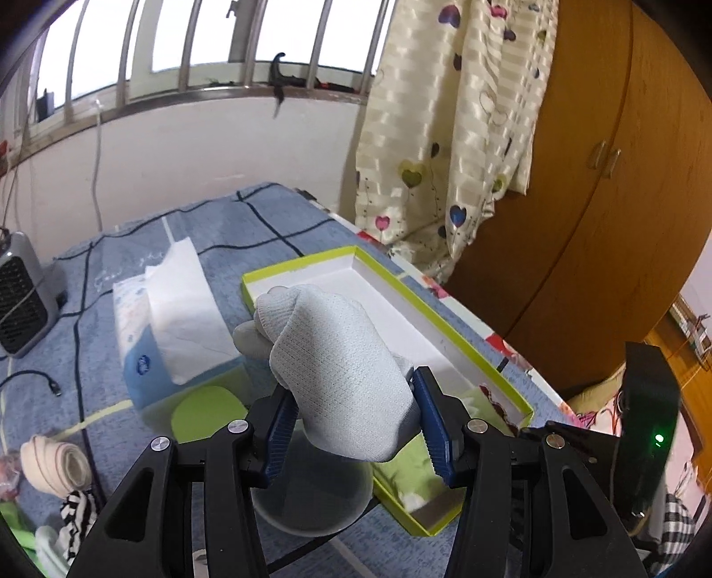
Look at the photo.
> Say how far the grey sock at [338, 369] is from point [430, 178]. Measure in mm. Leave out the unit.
657
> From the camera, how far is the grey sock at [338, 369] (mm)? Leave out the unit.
89
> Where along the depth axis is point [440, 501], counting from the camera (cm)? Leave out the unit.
14.2
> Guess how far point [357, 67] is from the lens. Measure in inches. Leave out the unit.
20.4
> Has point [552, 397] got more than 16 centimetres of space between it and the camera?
yes
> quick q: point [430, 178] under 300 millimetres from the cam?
no
